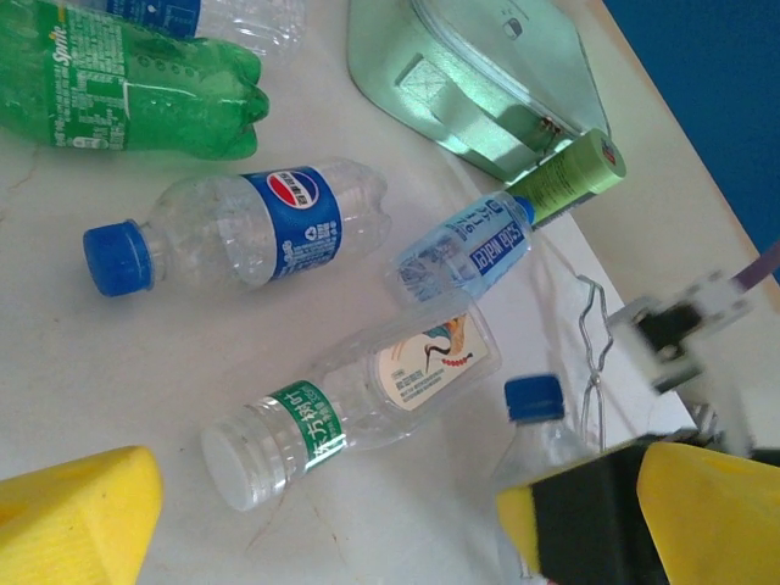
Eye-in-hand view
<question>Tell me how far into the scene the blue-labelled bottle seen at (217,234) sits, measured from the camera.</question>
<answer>21.1 cm</answer>
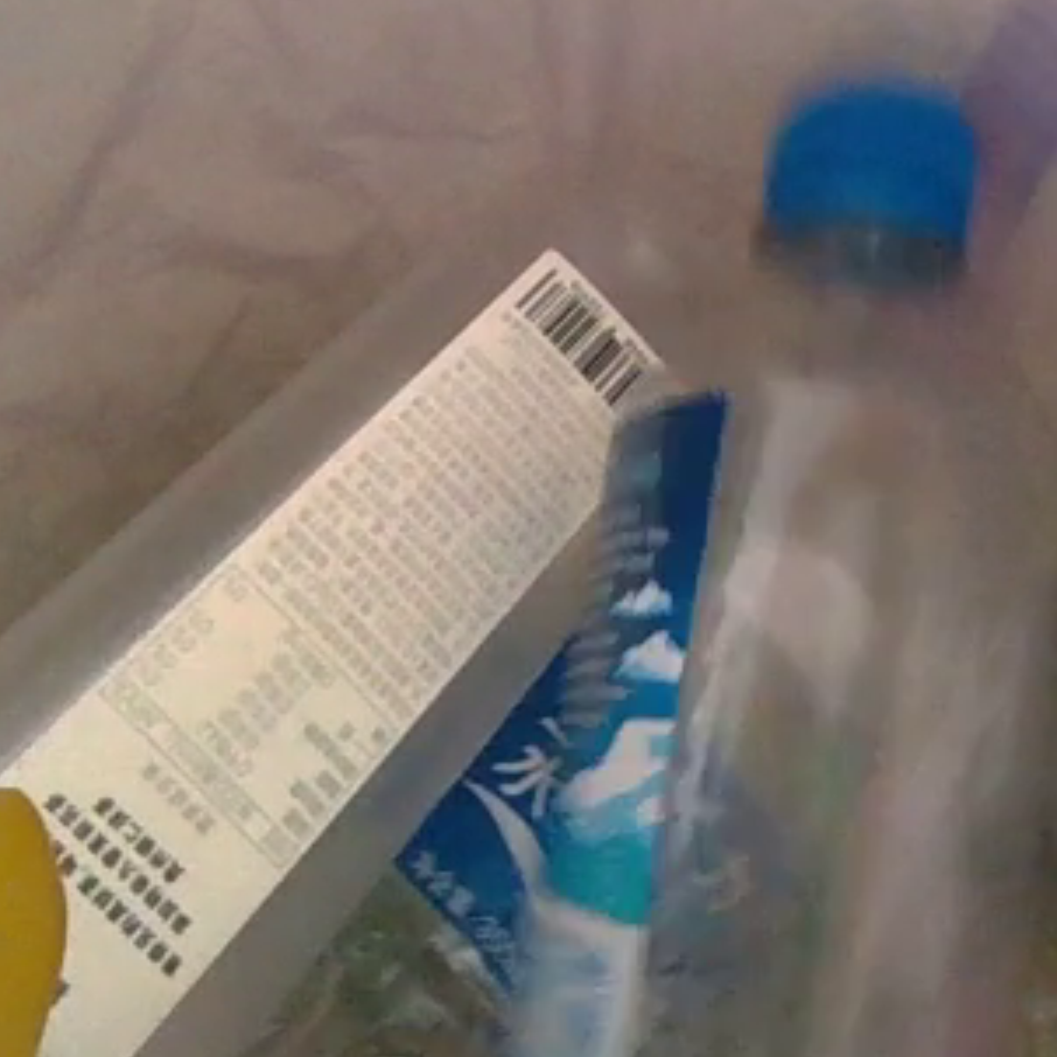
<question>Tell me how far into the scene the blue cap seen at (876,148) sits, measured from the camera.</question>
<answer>19.2 cm</answer>
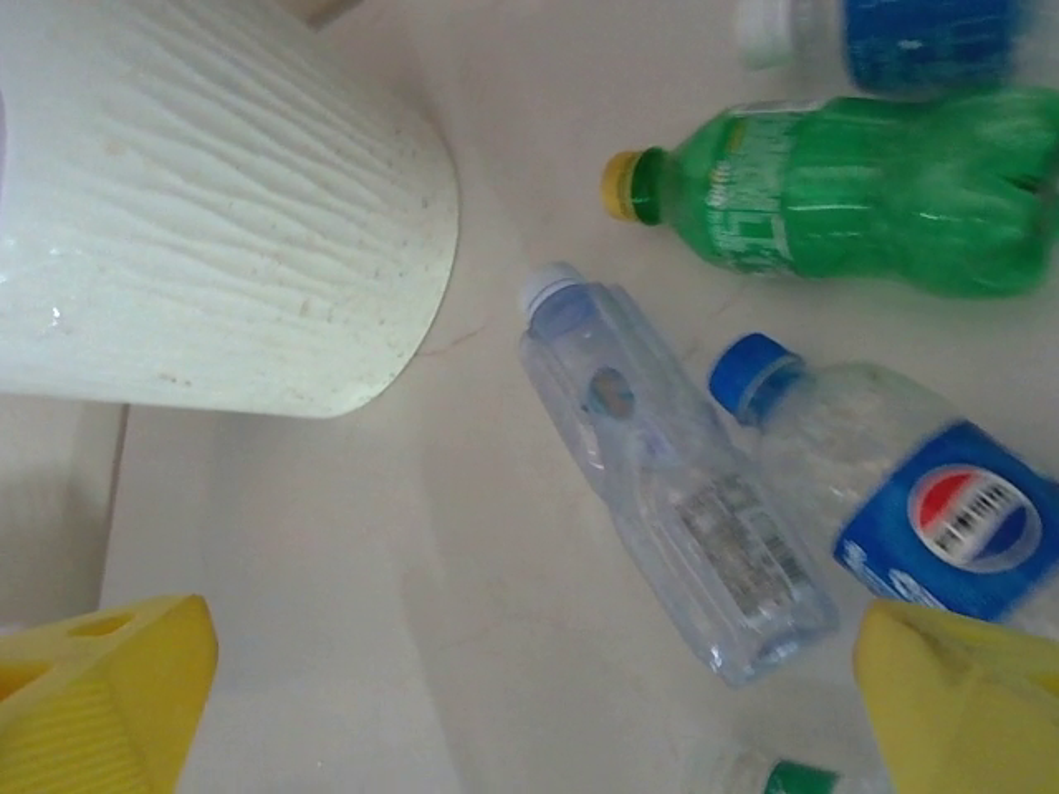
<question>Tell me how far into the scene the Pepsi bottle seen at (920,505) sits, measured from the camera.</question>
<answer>17.2 cm</answer>
